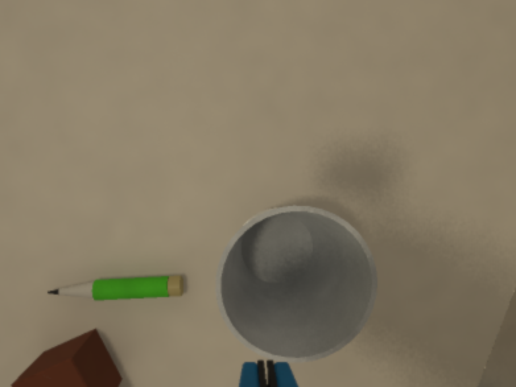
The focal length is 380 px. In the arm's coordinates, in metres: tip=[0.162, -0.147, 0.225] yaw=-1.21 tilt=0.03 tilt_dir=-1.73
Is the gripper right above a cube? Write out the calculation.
Cube: at (67, 386)
Going straight down, the gripper lands at: (244, 242)
Error right in the picture ≈ -0.126 m
Error up in the picture ≈ -0.089 m
Picture right, in the arm's axes = (cos(yaw), sin(yaw)) = (cos(-1.21), sin(-1.21)) = (0.353, -0.936)
Picture up, in the arm's axes = (-sin(yaw), cos(yaw)) = (0.936, 0.353)
Move = error right × picture right + error up × picture up = -0.126 × (0.353, -0.936) + (-0.089) × (0.936, 0.353) = (-0.128, 0.087) m
Target = tip + move = (0.162, -0.147) + (-0.128, 0.087) = (0.034, -0.060) m
Distance to move = √((-0.128)² + 0.087²) = 0.155 m
Lined up (within 0.02 m)? 0.155 ≥ 0.02, so no
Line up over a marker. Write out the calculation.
Marker: at (126, 288)
Going straight down, the gripper lands at: (244, 242)
Error right in the picture ≈ -0.091 m
Error up in the picture ≈ -0.031 m
Picture right, in the arm's axes = (cos(yaw), sin(yaw)) = (cos(-1.21), sin(-1.21)) = (0.353, -0.936)
Picture up, in the arm's axes = (-sin(yaw), cos(yaw)) = (0.936, 0.353)
Move = error right × picture right + error up × picture up = -0.091 × (0.353, -0.936) + (-0.031) × (0.936, 0.353) = (-0.061, 0.074) m
Target = tip + move = (0.162, -0.147) + (-0.061, 0.074) = (0.101, -0.073) m
Distance to move = √((-0.061)² + 0.074²) = 0.096 m
Lined up before moving (within 0.02 m)? 0.096 ≥ 0.02, so no
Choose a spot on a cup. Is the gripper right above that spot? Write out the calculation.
Cup: at (295, 284)
Going straight down, the gripper lands at: (244, 242)
Error right in the picture ≈ 0.038 m
Error up in the picture ≈ -0.032 m
Picture right, in the arm's axes = (cos(yaw), sin(yaw)) = (cos(-1.21), sin(-1.21)) = (0.353, -0.936)
Picture up, in the arm's axes = (-sin(yaw), cos(yaw)) = (0.936, 0.353)
Move = error right × picture right + error up × picture up = 0.038 × (0.353, -0.936) + (-0.032) × (0.936, 0.353) = (-0.017, -0.047) m
Target = tip + move = (0.162, -0.147) + (-0.017, -0.047) = (0.145, -0.194) m
Distance to move = √((-0.017)² + (-0.047)²) = 0.050 m
Lined up (within 0.02 m)? 0.050 ≥ 0.02, so no
